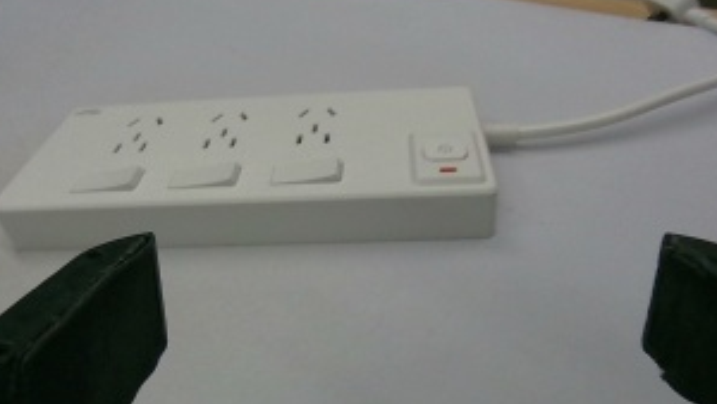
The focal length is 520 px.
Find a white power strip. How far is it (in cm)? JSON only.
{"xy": [357, 166], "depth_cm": 21.8}
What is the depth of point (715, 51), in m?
0.320
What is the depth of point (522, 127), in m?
0.256
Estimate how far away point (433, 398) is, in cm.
16.3
